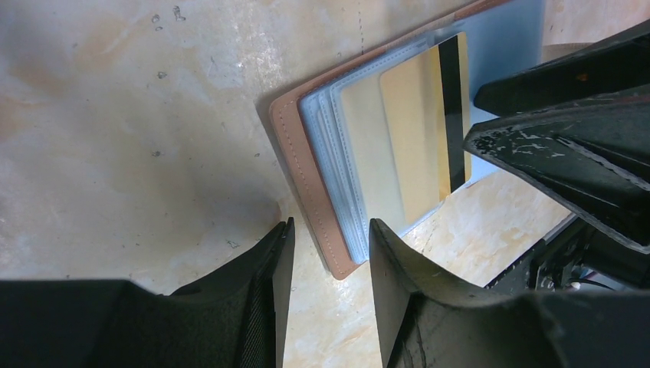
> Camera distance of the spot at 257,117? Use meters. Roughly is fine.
0.13 m
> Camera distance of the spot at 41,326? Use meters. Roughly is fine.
0.03 m
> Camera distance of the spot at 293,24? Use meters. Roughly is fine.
0.12 m
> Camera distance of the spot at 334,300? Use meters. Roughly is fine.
0.19 m
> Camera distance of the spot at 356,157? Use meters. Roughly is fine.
0.15 m
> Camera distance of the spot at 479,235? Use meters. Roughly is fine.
0.26 m
